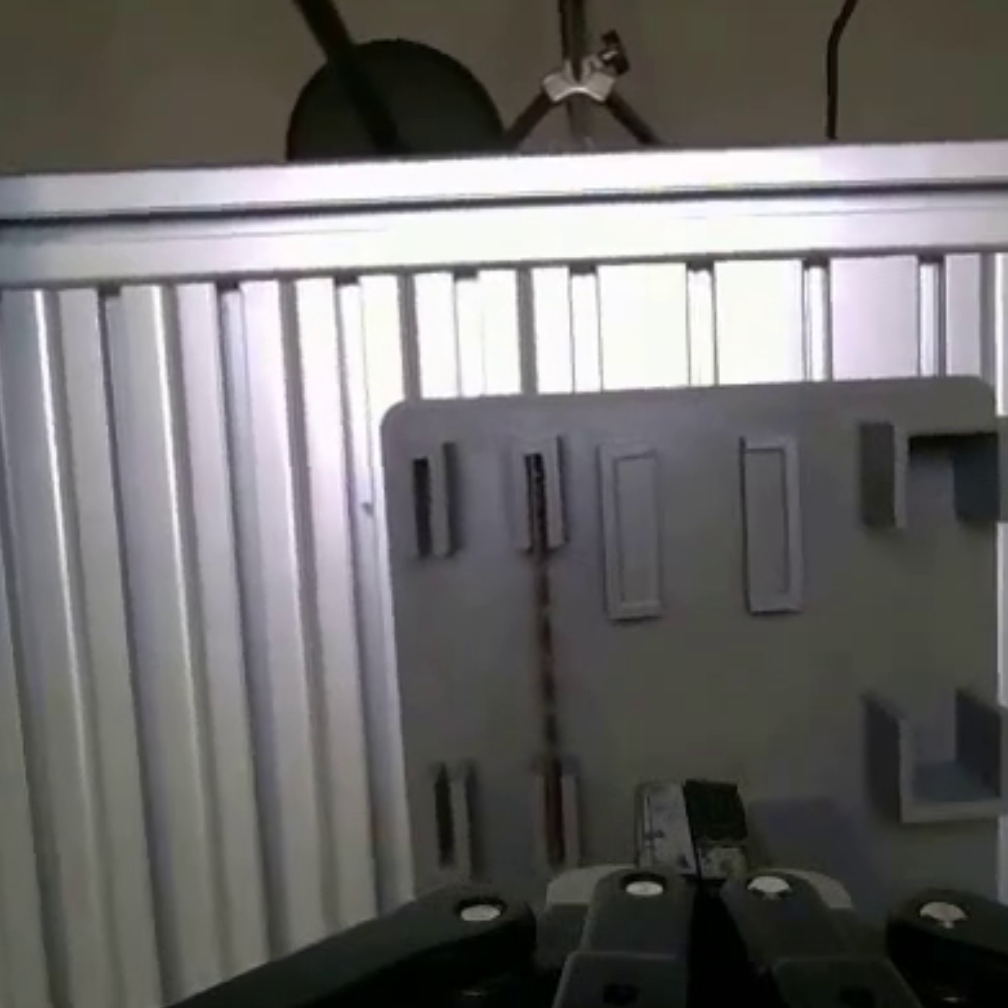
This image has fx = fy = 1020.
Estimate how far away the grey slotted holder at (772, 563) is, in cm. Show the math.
Actual size ≈ 20.5 cm
Edge pixels: (398, 660), (995, 634)
Apparent size = √((995 − 398)² + (660 − 634)²) = 598 px
Depth = focal length × actual size ÷ apparent size = 1020 × 20.5 ÷ 598 = 35.0 cm
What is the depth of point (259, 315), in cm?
34.1
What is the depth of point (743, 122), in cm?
109.5
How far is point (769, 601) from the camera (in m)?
0.34
